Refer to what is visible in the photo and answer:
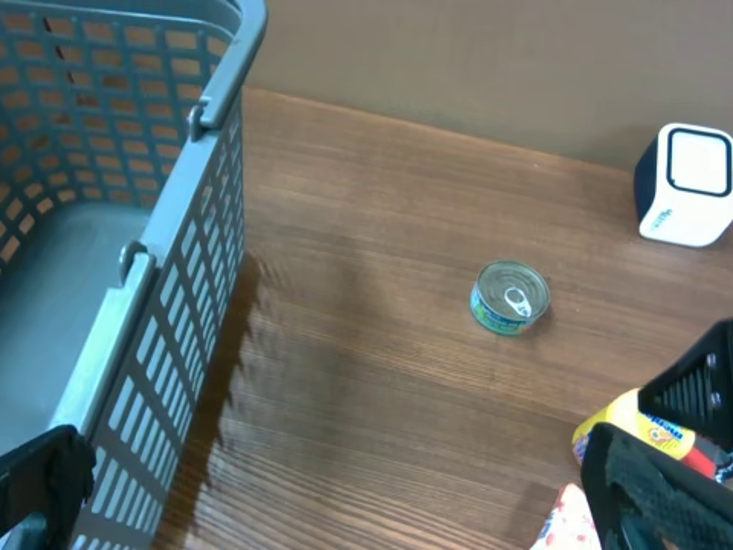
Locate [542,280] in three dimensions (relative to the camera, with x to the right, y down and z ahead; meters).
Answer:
(0.184, 0.006, 0.531)

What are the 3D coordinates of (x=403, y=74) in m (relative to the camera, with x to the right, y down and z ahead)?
(0.050, -0.273, 0.676)

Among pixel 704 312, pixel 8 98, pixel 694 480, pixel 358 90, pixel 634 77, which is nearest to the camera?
pixel 694 480

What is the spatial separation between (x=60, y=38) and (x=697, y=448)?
0.640 m

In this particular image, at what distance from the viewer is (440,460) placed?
447mm

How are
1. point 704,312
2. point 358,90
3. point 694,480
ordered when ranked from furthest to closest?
1. point 358,90
2. point 704,312
3. point 694,480

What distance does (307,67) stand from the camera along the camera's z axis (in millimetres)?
703

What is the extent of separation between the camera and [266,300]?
52.8cm

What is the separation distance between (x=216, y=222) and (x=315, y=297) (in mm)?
200

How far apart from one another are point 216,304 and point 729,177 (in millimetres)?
584

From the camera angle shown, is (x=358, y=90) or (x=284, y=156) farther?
(x=358, y=90)

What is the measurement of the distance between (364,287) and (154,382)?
0.297 meters

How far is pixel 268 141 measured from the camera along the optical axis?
675mm

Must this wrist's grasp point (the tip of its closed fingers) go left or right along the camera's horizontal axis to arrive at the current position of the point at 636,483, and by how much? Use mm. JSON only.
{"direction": "right", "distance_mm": 49}

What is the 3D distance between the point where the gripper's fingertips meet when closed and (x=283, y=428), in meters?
0.378

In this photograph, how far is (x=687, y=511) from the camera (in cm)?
6.9

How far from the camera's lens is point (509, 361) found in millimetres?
510

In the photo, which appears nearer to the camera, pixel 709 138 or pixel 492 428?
pixel 492 428

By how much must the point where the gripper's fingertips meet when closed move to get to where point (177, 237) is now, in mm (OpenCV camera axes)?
(-83, -52, 135)

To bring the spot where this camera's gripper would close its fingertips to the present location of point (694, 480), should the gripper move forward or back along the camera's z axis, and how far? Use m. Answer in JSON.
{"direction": "back", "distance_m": 0.023}

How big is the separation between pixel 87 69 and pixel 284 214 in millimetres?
257

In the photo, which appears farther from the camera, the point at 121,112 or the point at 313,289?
the point at 313,289

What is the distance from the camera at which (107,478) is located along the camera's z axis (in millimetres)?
238

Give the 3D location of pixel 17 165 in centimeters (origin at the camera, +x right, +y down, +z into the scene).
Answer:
(-34.9, -10.9, 47.0)

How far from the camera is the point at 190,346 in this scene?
34.4cm

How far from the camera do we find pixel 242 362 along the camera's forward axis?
0.484 m

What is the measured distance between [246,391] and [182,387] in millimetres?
124
